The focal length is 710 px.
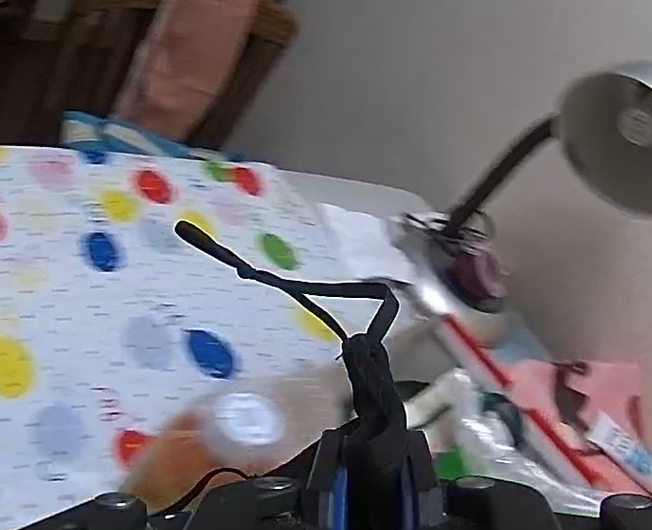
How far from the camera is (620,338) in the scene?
0.863 meters

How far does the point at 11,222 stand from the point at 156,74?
640 mm

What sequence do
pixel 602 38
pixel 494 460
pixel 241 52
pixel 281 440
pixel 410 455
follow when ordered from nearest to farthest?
pixel 410 455 → pixel 281 440 → pixel 494 460 → pixel 602 38 → pixel 241 52

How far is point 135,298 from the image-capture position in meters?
0.576

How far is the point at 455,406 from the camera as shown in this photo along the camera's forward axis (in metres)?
0.558

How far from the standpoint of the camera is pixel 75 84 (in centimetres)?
107.4

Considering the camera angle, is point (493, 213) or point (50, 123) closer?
point (493, 213)

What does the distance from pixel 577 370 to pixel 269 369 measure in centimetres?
39.7

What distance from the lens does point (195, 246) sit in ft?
2.165

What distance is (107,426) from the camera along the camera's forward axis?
1.564 feet

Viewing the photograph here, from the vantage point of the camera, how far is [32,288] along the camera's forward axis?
52.2 cm

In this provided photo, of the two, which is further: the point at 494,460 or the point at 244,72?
the point at 244,72

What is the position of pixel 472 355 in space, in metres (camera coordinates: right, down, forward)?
(0.124, 0.077, 0.600)

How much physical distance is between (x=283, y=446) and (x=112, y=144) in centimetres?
83.8

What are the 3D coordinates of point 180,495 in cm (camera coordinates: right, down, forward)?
(-6.8, 10.6, 31.7)

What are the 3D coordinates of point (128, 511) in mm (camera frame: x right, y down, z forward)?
(-28, 34, 92)

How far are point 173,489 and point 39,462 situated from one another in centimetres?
15.9

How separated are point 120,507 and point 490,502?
5.3cm

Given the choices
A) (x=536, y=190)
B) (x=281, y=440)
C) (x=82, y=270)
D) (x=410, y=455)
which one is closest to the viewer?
(x=410, y=455)

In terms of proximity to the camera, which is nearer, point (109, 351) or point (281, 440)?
point (281, 440)

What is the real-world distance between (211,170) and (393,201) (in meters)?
0.274

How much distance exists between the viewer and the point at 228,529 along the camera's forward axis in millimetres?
86

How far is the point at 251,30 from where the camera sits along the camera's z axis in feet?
3.861
